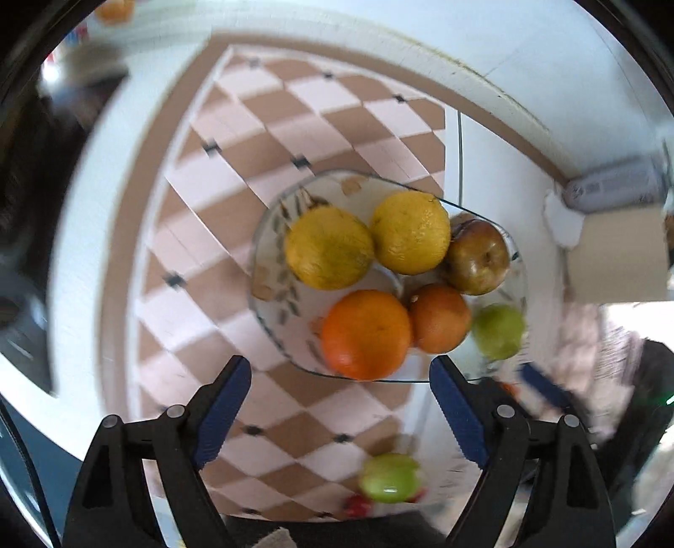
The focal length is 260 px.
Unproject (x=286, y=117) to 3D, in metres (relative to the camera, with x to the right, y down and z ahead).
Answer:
(-0.049, -0.157, 0.200)

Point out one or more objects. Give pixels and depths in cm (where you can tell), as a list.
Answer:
- patterned white plate (270, 261): 17.9 cm
- brownish apple (478, 257): 17.3 cm
- beige box (619, 253)
- green apple (499, 331): 19.0 cm
- counter (261, 127): 19.5 cm

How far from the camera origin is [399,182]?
226 mm

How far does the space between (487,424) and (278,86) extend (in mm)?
298

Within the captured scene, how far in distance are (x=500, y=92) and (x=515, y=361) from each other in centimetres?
35.9

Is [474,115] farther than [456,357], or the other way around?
[474,115]

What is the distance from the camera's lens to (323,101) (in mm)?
208

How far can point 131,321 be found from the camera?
17.0cm

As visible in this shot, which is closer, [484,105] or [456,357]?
[456,357]

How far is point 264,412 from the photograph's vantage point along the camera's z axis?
0.198m

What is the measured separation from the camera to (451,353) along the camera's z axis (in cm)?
22.8

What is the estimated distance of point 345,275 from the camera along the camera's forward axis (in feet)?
0.507

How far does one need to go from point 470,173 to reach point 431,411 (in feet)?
0.874

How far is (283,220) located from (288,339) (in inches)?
3.39

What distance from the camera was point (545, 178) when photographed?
29.0 centimetres

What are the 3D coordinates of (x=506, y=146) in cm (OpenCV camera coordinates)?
(23.6, -19.6, 26.7)

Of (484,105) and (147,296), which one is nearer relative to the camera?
(147,296)

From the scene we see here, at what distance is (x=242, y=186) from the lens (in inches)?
7.59
